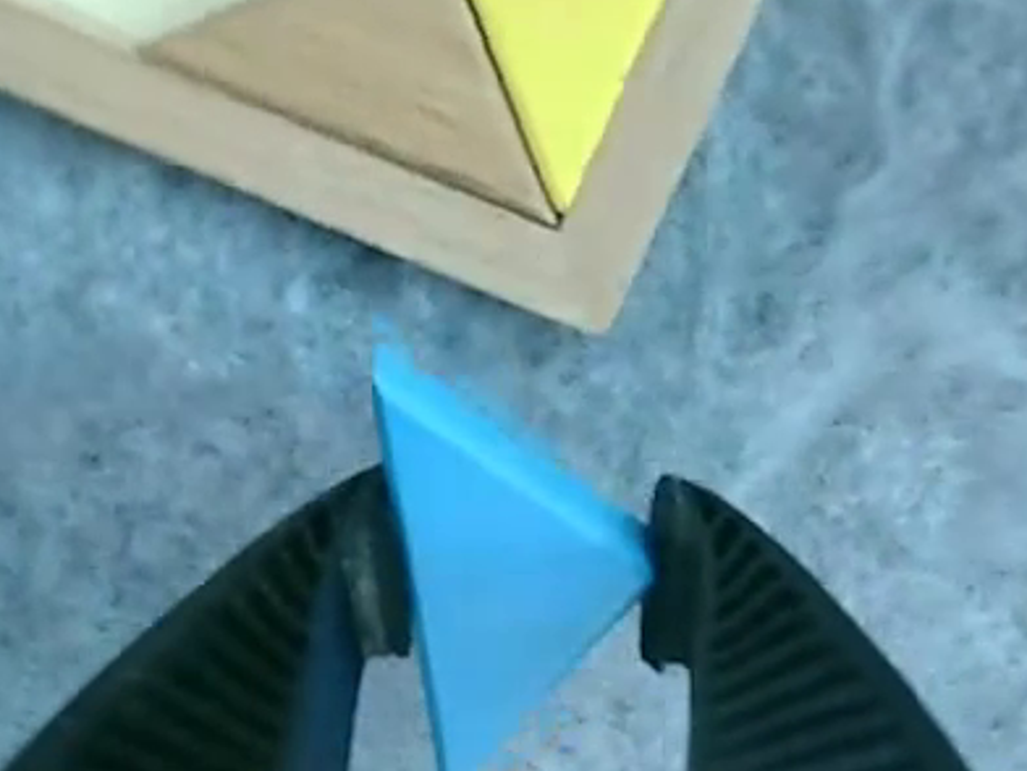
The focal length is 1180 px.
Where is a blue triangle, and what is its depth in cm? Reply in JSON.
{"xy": [530, 565], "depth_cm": 11.7}
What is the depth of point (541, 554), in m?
0.12
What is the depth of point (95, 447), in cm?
14.6
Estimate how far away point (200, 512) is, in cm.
14.9
